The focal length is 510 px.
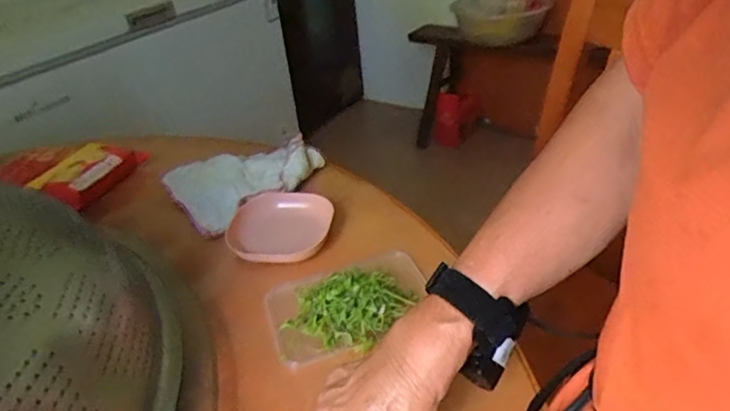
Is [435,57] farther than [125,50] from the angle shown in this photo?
Yes

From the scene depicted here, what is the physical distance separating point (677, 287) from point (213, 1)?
1.974 meters

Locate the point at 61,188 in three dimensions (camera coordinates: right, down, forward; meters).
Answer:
(-0.428, -0.024, 0.726)

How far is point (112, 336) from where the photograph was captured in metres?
0.409

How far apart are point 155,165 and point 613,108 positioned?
0.730m

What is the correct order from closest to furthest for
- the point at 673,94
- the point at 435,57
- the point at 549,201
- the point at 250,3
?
the point at 673,94 < the point at 549,201 < the point at 250,3 < the point at 435,57

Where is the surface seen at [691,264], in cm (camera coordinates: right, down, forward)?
(10.9, 2.0, 17.3)

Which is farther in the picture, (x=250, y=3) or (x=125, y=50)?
(x=250, y=3)

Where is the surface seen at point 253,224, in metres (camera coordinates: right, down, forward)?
(-0.143, 0.025, 0.660)

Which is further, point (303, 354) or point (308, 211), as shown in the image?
point (308, 211)

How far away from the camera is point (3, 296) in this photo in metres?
0.364

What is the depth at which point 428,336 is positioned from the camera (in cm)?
34.0

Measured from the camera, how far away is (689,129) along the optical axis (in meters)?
0.188

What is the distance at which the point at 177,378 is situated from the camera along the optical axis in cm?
46.7

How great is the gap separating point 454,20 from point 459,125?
0.490 metres

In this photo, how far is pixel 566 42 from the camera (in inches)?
40.34

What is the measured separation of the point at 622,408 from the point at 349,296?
1.036 feet

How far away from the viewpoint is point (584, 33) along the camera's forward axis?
1.015m

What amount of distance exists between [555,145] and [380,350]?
0.606 ft

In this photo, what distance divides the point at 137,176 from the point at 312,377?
505 mm

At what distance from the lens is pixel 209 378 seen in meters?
0.486

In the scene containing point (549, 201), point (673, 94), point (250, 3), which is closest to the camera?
point (673, 94)

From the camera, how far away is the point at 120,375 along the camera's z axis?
40.7 cm
